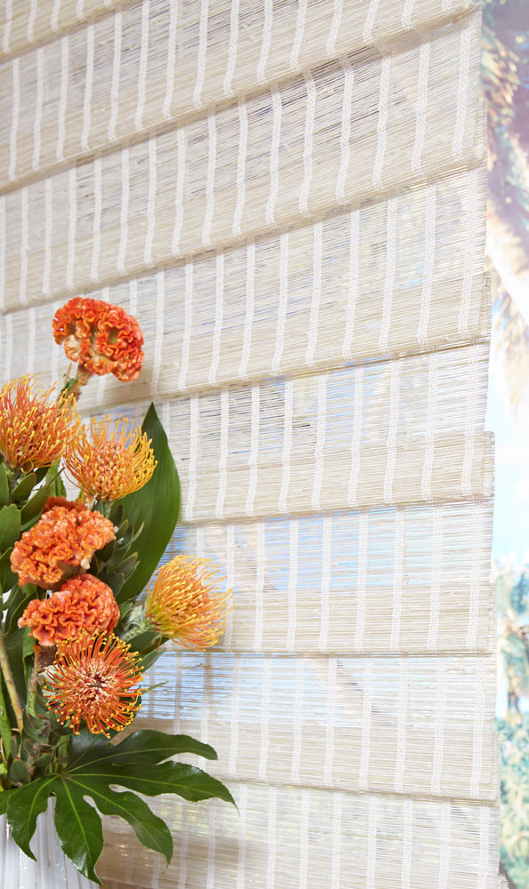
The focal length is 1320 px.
What's the camera depth reading for the orange celosia flower at x=60, y=545? 1.12 m.
What's the camera depth reading for point x=484, y=619? 1.19 m.
What's the camera depth reading for the green leaf at x=152, y=509? 1.35 m.
What's the camera depth reading for point x=57, y=536? 1.12 m.
What's the camera depth reading for point x=281, y=643? 1.30 m.
What's the camera depth reading for point x=260, y=452? 1.35 m.
I want to know how far the green leaf at x=152, y=509 is from the orange celosia flower at x=60, y=545. 0.24 m.
how far is it point x=281, y=643 to point x=260, y=452 0.20 m.
